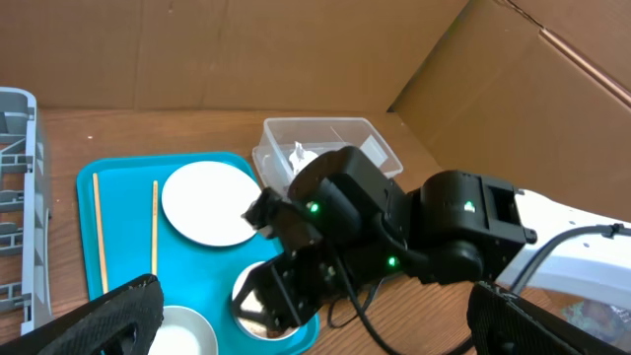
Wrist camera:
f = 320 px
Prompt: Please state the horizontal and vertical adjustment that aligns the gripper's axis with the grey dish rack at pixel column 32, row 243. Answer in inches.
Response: 12.4 inches to the left, then 5.8 inches down.

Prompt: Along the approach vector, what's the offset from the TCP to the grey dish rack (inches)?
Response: Approx. 8.3 inches.

